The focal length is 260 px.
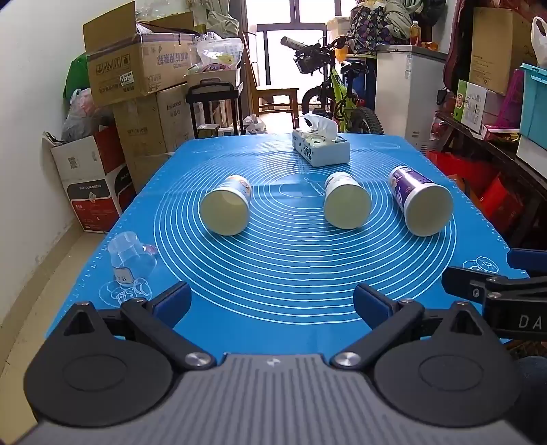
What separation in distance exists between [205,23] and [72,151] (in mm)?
1337

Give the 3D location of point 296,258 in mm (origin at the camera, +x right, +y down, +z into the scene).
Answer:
(26, 42, 310)

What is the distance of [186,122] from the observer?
37.58 inches

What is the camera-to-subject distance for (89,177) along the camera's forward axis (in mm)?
899

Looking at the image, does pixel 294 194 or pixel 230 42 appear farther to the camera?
pixel 230 42

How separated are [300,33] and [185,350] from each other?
129.42 inches

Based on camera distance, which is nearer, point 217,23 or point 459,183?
point 459,183

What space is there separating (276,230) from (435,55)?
1.491 meters

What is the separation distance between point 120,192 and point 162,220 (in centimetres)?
79.1

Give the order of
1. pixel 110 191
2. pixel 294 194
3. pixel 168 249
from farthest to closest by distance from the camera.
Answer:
pixel 110 191 → pixel 294 194 → pixel 168 249

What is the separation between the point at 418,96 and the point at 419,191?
130.3cm

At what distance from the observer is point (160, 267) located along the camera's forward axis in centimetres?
30.4

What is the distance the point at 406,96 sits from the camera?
1245 millimetres

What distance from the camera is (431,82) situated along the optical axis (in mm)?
1104

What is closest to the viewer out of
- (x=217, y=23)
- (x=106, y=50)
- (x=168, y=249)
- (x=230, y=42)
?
(x=168, y=249)

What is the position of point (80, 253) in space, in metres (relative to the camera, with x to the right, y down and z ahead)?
(-0.962, 0.144, 0.993)

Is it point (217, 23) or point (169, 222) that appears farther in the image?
point (217, 23)

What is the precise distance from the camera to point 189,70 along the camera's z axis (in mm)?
813

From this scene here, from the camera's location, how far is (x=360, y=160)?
54.2 centimetres

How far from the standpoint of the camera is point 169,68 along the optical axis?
0.771 m

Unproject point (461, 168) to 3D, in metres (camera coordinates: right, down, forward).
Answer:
(0.847, -0.249, 0.910)

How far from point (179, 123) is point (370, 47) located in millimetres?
1610

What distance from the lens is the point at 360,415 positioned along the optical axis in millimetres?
37
